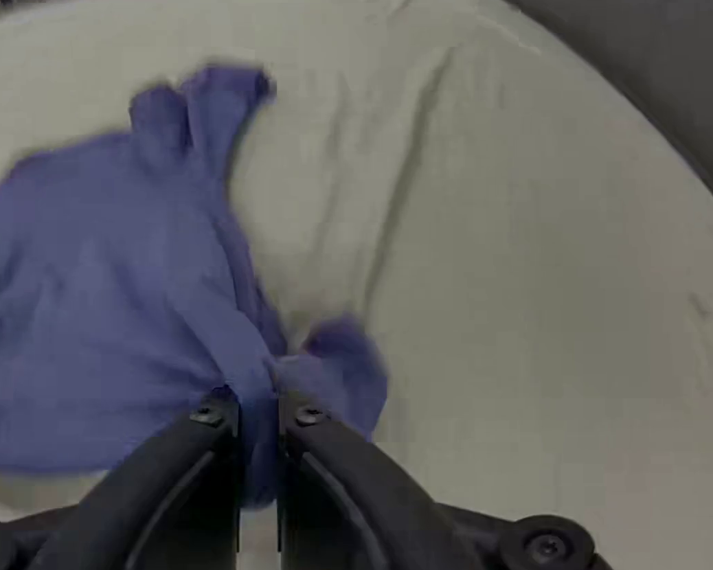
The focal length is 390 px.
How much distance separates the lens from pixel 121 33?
0.529 metres

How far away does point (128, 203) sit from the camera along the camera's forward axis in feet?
0.879

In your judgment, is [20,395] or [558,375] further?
[558,375]

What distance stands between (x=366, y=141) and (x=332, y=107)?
74 mm

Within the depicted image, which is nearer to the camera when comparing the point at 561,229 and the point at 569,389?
the point at 569,389

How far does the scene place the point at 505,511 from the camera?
0.672 feet

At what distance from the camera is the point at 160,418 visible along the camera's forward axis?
7.81 inches

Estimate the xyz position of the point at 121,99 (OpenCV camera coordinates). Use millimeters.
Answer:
(-289, -232, 389)

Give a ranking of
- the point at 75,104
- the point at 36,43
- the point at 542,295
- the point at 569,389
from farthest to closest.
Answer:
the point at 36,43
the point at 75,104
the point at 542,295
the point at 569,389

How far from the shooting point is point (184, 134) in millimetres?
333

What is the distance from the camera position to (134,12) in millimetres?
603

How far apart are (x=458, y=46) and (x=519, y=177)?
1.196 feet

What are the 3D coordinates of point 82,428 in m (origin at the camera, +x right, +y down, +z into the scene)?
(-0.153, 0.093, 0.183)

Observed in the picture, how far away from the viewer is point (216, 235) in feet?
0.870

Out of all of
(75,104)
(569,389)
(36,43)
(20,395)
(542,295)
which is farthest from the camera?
(36,43)

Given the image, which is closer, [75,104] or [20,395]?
[20,395]

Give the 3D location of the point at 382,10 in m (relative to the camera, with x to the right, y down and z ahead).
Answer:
(0.085, -0.556, 0.680)

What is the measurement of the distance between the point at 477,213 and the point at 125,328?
11.82 inches

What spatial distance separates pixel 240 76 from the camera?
1.310ft

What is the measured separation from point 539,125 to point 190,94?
0.440m

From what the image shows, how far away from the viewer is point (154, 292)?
0.234 meters

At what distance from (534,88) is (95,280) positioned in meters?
0.635

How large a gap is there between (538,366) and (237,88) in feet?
1.321
